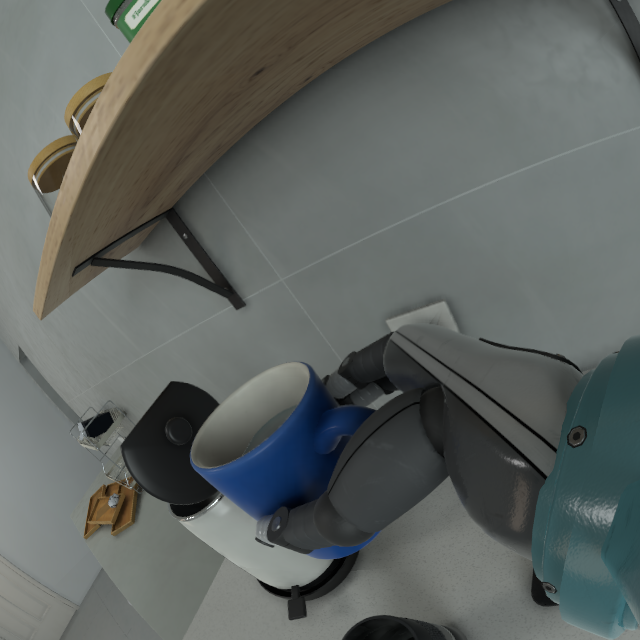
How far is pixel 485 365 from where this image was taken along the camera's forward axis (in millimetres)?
71

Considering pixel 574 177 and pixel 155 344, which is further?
pixel 155 344

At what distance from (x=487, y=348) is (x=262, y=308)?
419mm

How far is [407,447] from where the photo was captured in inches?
3.00

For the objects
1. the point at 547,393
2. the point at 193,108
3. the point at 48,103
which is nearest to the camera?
the point at 547,393

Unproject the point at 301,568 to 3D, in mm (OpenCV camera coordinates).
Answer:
(-22, 295, 300)

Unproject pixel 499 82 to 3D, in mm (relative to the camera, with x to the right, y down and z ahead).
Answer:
(166, -220, 206)

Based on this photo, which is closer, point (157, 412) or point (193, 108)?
point (193, 108)

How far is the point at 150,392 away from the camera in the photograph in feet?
2.779

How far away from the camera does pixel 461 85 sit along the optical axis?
22.2 cm

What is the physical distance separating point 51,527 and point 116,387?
92.47 inches

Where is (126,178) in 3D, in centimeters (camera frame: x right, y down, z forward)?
(-15.0, -10.9, 20.0)

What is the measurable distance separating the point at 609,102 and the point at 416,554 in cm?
53.6

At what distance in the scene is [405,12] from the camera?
0.171m

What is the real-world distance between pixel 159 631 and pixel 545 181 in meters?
1.065

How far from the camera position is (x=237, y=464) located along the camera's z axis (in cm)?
11.6

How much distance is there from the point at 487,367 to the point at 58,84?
717 millimetres

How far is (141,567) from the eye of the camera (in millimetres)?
640

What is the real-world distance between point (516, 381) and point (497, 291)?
32.5 cm

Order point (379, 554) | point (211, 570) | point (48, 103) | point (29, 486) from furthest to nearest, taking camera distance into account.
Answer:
point (29, 486) > point (211, 570) > point (48, 103) > point (379, 554)

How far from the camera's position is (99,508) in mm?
1004

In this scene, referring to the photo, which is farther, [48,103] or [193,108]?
[48,103]

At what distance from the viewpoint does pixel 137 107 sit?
0.123 m
